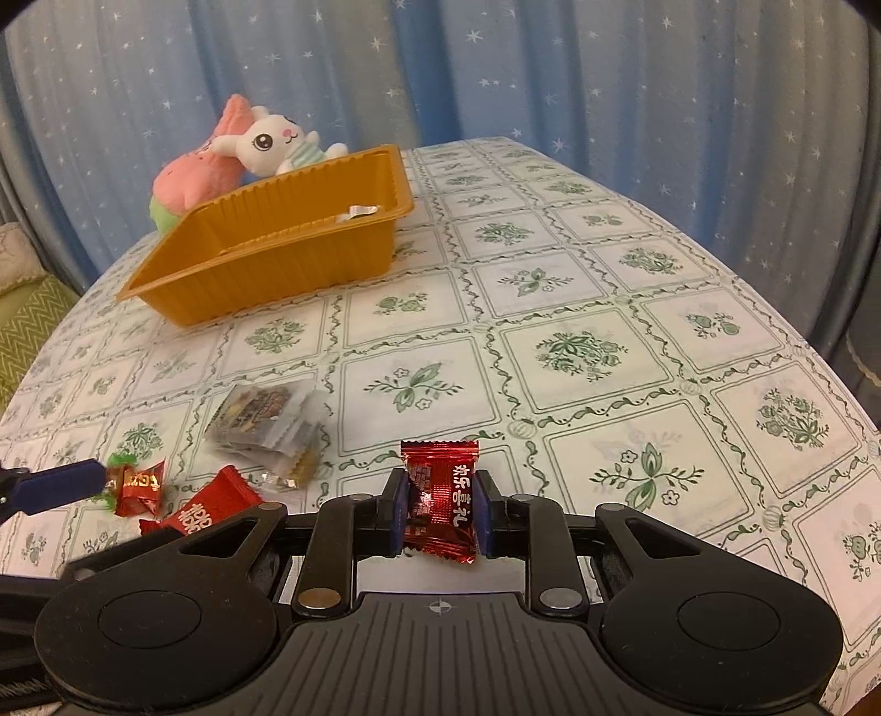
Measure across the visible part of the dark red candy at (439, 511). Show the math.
Real span ≈ 4.3 cm
Edges: (439, 441), (439, 557)
Span in the image = 557 - 441 = 116 px
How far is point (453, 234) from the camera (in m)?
0.369
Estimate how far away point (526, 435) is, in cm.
19.6
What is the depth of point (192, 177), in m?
0.443
